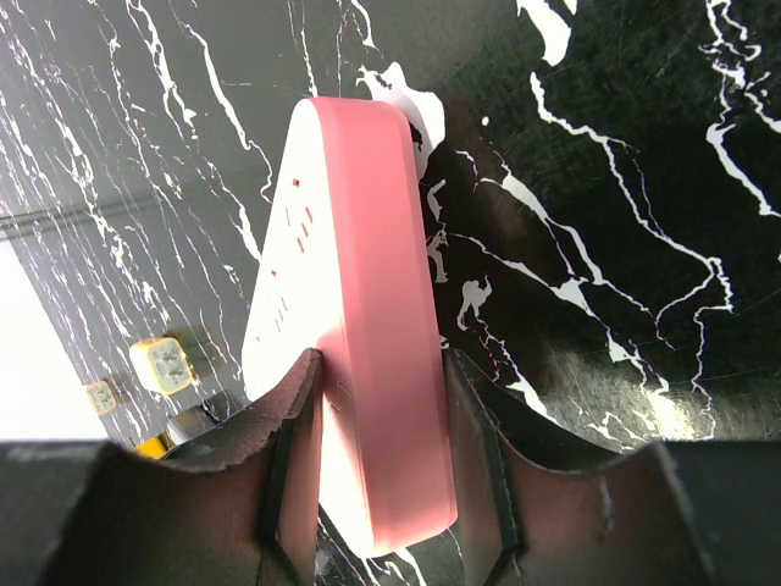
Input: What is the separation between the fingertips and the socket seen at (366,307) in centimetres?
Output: 3
